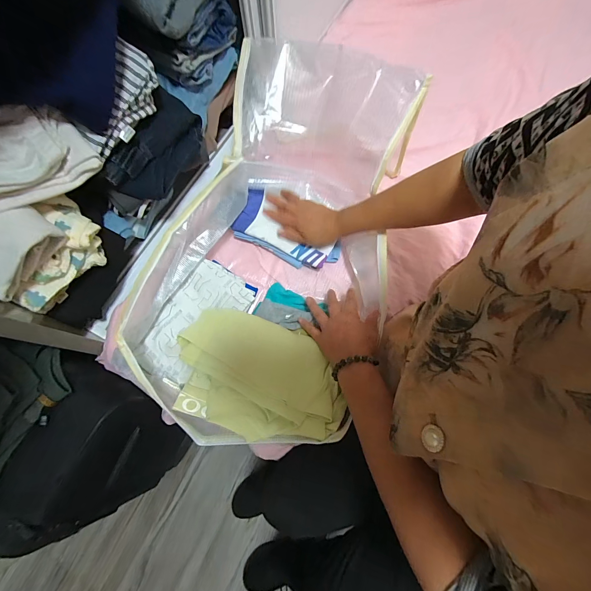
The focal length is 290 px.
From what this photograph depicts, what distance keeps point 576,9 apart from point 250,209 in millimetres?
1096

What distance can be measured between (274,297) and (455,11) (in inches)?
39.06

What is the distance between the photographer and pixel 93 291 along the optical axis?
1.722ft

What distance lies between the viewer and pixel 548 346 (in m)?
0.179

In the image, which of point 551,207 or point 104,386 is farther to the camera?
point 104,386

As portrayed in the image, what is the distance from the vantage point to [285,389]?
41.7 cm

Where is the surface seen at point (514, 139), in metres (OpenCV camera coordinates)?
(0.209, -0.149, 0.279)

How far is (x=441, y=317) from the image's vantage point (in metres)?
0.220

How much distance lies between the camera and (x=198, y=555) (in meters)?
0.869

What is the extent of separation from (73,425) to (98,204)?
38.3 centimetres

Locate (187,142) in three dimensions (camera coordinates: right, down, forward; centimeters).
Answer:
(-21.3, -30.2, 57.6)

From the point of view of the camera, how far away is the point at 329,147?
642mm

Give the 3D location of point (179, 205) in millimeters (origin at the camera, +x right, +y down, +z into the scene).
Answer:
(-261, -204, 658)

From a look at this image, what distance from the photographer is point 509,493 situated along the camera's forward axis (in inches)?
7.11

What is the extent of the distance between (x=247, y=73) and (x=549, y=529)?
69.0 centimetres

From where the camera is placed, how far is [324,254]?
561mm

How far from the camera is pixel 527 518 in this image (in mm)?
172

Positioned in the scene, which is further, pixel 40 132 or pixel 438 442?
pixel 40 132

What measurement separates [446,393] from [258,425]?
258mm

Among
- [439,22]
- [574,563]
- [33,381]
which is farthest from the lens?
[439,22]

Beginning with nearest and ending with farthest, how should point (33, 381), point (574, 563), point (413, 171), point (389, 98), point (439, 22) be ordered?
1. point (574, 563)
2. point (33, 381)
3. point (389, 98)
4. point (413, 171)
5. point (439, 22)

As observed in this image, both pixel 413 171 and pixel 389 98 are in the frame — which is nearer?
pixel 389 98

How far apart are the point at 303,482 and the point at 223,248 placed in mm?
457
